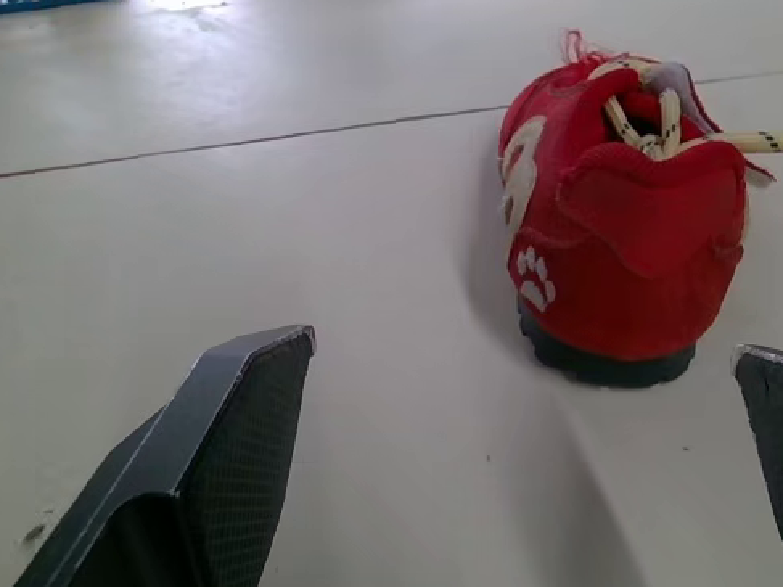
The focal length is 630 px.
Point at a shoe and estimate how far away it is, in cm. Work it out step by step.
Location: (624, 180)
Endpoints: (627, 384), (723, 135)
Span in pixels = sqrt((723 - 627)**2 + (384 - 135)**2) = 267 px
Physical span ~ 6.1 cm
Distance from the camera = focal length * physical span / span in pixels = 630 * 6.1 / 267 = 14.4 cm
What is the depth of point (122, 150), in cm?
24.9
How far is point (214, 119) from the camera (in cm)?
26.9
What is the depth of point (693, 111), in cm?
16.3
